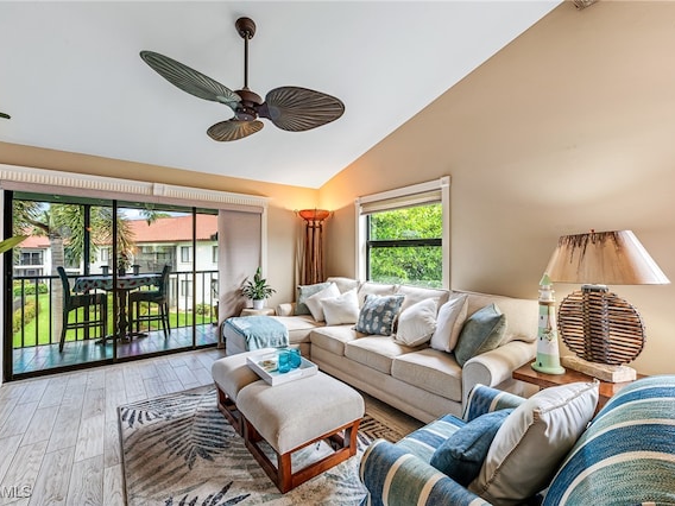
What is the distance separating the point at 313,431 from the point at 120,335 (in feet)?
11.7

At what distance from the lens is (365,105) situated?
3.20 m

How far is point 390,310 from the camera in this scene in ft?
10.2

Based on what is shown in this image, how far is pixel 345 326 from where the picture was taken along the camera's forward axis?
3482 mm

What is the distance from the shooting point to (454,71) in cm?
294

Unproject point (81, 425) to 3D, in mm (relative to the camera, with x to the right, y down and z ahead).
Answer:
(-1890, 1277, 2218)

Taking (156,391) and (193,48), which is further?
(156,391)

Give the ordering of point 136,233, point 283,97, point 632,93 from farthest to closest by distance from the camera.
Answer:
point 136,233
point 632,93
point 283,97

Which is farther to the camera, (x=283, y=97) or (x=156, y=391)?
(x=156, y=391)

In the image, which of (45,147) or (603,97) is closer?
(603,97)

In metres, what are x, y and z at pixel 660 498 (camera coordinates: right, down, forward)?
(0.56, 0.43, 0.55)

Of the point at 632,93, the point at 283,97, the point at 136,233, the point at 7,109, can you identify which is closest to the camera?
the point at 283,97

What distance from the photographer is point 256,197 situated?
4337 millimetres

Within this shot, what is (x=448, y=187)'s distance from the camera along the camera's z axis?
3.20 meters

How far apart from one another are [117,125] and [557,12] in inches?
155

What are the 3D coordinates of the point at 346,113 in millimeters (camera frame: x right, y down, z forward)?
(91, -1478, 3271)

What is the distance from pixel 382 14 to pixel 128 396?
374cm

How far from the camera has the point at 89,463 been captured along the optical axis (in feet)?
5.97

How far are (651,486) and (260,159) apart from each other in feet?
13.3

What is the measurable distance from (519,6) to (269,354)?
3.28m

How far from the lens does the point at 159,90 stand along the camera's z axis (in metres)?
2.65

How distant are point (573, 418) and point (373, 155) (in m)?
3.61

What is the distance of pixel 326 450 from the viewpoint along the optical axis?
6.56 ft
